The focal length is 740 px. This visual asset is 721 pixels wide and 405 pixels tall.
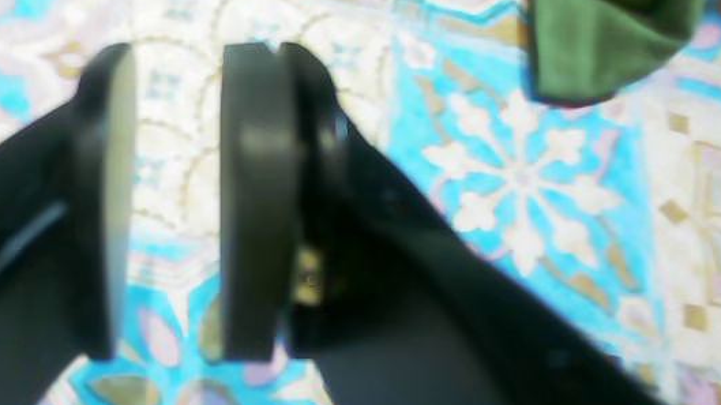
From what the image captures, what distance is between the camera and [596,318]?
0.244 m

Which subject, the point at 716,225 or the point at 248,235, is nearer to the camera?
the point at 248,235

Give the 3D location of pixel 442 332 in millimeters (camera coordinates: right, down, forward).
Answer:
(7, 12, 73)

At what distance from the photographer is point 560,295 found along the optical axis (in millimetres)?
242

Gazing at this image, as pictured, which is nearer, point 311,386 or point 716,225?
point 311,386

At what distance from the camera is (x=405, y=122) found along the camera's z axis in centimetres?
24.5

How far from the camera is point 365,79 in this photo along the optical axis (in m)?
0.246

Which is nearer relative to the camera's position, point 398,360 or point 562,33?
point 398,360

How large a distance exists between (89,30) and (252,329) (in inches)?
6.06

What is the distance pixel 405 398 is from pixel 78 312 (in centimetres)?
4.2

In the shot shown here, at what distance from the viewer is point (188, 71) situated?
0.739 feet

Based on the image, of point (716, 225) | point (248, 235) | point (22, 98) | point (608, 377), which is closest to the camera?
point (608, 377)

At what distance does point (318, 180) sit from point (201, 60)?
0.497 feet

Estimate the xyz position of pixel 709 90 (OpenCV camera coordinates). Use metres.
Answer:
(0.119, -0.041, 0.288)

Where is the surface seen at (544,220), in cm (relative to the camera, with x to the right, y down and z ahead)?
(5.5, 0.5, 25.0)

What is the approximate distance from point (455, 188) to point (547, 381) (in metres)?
0.178

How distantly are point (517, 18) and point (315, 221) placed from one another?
0.667 ft

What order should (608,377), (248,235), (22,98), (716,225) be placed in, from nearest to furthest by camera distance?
(608,377) → (248,235) → (22,98) → (716,225)

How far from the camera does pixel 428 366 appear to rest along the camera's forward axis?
0.076m

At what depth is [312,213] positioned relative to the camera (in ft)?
0.297

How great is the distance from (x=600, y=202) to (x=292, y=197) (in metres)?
0.187

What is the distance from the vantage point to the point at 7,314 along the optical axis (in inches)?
2.94

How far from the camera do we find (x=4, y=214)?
2.96 inches
